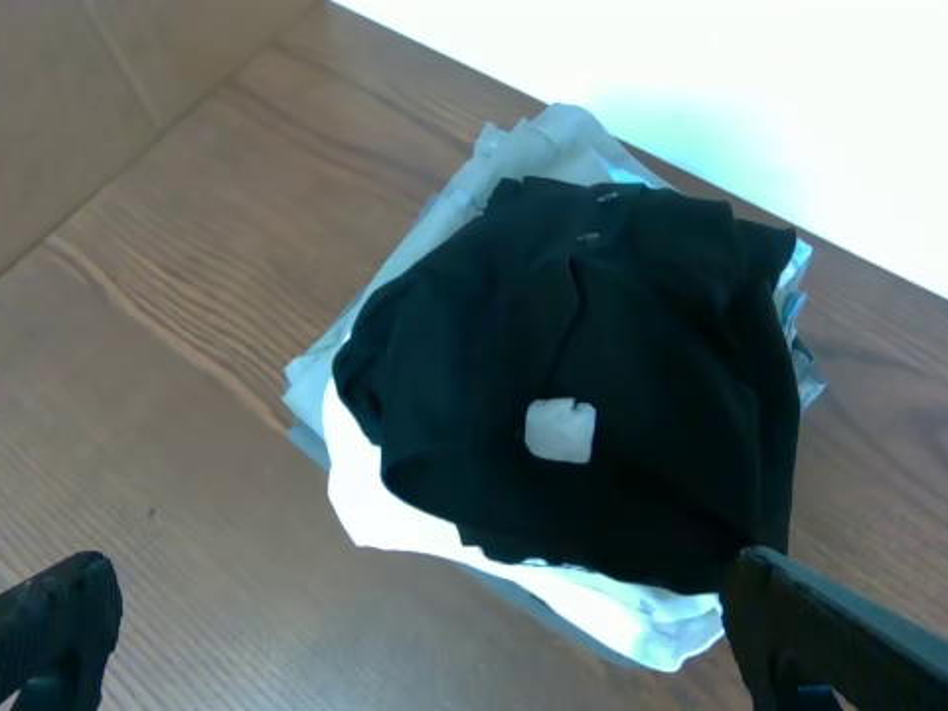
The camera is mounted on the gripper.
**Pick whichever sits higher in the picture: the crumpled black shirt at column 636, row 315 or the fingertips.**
The crumpled black shirt at column 636, row 315.

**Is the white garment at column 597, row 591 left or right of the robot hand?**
Right.

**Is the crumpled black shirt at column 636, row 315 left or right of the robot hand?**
Right.

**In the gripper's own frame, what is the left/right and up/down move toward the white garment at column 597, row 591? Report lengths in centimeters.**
Right: 8.1 centimeters, then down: 15.7 centimeters.

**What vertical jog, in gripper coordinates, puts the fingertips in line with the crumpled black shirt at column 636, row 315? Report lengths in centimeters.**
Down: 3.6 centimeters.

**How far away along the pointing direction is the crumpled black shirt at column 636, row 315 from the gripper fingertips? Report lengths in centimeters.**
About 19.2 centimeters.

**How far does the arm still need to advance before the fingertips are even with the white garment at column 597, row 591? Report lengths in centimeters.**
About 14.8 centimeters.

